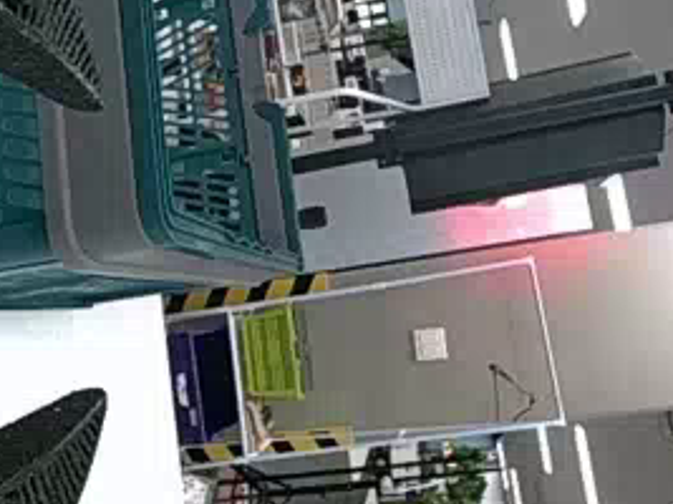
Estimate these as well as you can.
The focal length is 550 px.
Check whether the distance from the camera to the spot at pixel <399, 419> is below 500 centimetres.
Yes.

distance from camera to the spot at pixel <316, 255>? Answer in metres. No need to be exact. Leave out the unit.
2.34

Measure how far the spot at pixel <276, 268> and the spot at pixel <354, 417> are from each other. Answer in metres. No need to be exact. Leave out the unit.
1.92

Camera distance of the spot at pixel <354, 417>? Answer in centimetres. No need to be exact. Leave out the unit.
223

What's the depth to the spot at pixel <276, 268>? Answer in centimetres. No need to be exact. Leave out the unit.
43

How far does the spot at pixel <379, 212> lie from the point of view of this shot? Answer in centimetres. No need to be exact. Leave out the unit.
232

